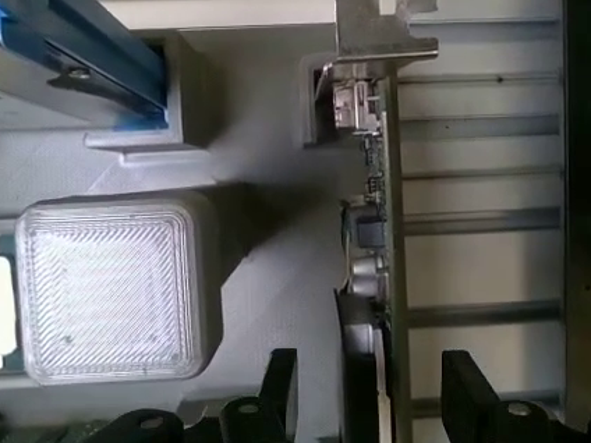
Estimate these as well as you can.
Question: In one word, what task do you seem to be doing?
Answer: Grasping

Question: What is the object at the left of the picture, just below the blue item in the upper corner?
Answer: A clear, ridged plastic box or cover

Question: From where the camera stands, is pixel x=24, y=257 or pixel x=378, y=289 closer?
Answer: Pixel x=24, y=257.

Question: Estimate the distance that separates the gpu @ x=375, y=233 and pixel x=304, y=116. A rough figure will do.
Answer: About 2 inches.

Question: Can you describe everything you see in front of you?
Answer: A circuit board with a metal bracket, possibly a graphics card, stands on edge between my two black gripper fingers. To its left are a clear ridged plastic box and a blue object in a grey holder, all on a grey surface. To its right is a pale area crossed by a row of horizontal metal bars or slots.

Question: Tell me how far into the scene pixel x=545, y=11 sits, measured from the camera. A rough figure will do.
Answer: About 9 inches.

